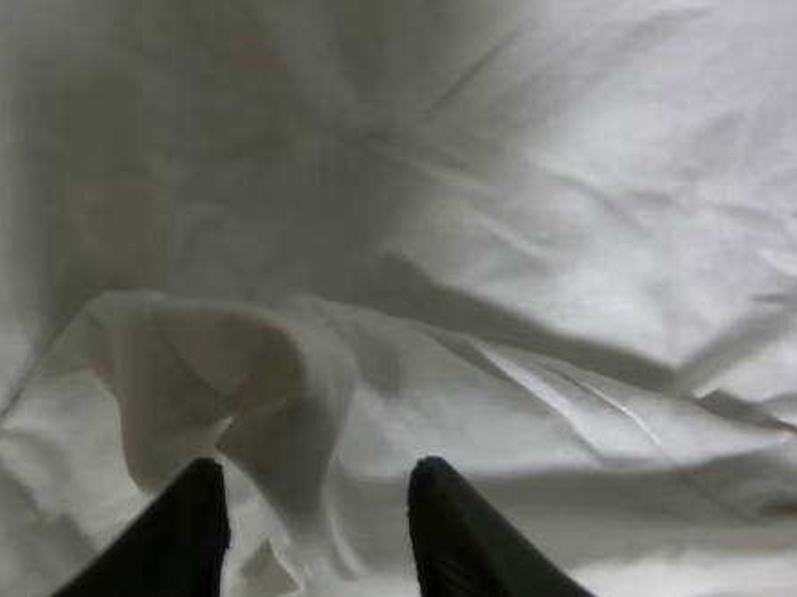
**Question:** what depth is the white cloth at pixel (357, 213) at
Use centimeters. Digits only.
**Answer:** 14.3

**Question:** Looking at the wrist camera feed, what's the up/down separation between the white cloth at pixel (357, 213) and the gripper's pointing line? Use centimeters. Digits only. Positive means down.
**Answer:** -2.4

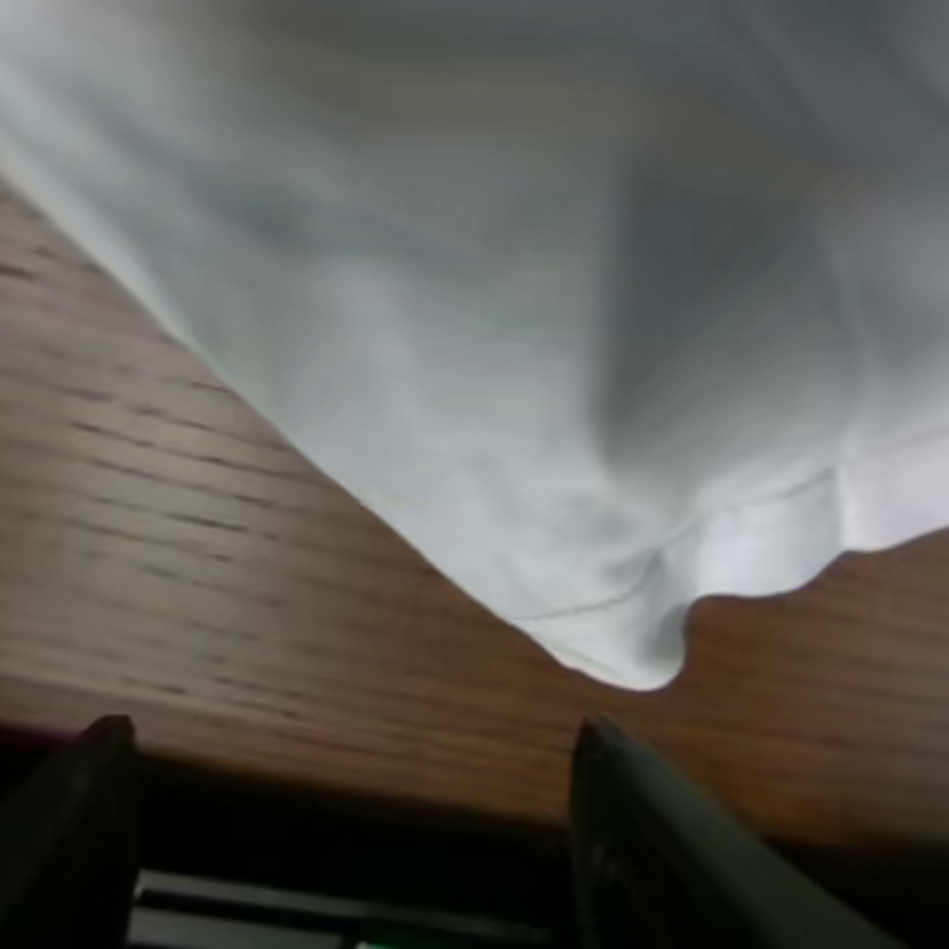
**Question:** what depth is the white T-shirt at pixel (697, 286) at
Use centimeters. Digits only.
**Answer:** 12.0

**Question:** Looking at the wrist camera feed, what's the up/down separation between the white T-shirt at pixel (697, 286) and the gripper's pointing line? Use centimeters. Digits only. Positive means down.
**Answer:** -4.5

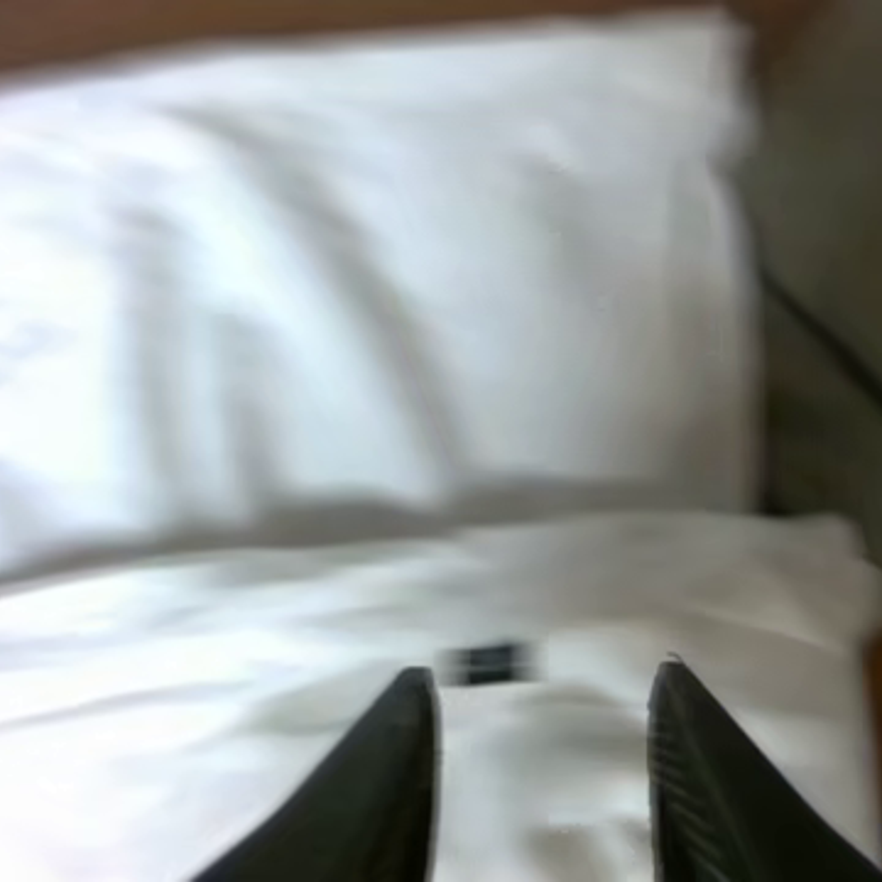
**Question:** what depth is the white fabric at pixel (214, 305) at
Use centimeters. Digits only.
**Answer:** 21.5

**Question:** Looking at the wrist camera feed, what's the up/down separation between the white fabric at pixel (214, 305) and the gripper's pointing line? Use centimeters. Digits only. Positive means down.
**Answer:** -1.4

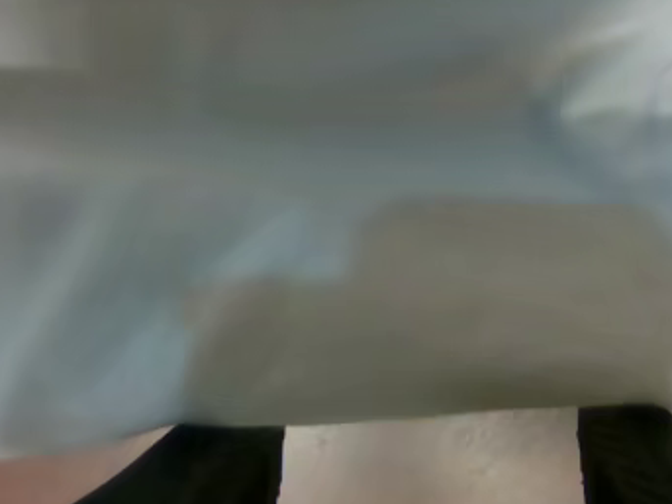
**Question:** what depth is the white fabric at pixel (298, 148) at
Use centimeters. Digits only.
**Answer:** 9.9

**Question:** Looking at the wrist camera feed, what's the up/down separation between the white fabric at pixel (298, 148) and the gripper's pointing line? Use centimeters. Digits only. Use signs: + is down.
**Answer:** -3.4

